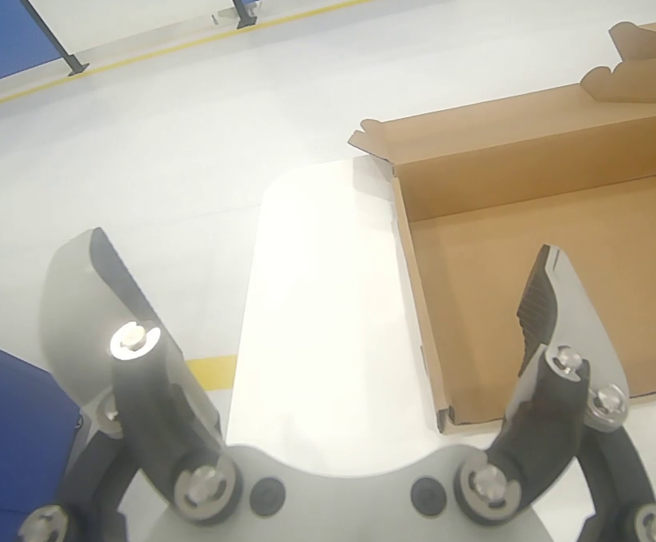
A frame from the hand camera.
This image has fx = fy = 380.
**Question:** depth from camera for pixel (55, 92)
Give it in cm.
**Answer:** 290 cm

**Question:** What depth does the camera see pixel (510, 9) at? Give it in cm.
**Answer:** 194 cm

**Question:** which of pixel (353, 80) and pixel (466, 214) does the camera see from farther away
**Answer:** pixel (353, 80)

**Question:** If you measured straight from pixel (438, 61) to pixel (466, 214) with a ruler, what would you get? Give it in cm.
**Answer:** 181 cm

